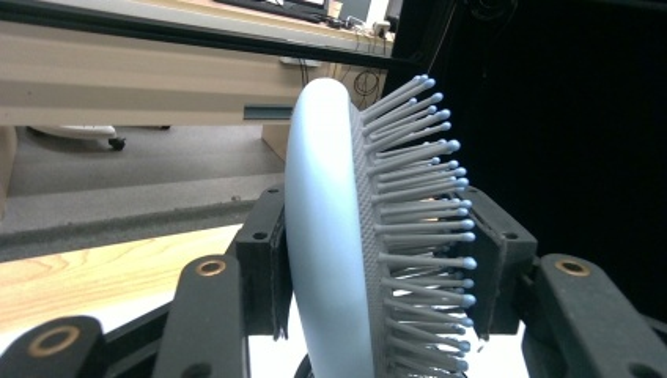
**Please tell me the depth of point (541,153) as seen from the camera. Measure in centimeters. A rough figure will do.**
Point (541,153) sits about 116cm away.

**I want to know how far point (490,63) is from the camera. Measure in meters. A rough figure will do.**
It's 1.29m away.

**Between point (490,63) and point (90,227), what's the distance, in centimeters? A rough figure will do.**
Roughly 156cm.

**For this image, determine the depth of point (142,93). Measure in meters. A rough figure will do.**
Roughly 1.14m from the viewpoint.

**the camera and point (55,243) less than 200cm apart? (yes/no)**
Yes

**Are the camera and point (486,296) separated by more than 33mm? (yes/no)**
Yes

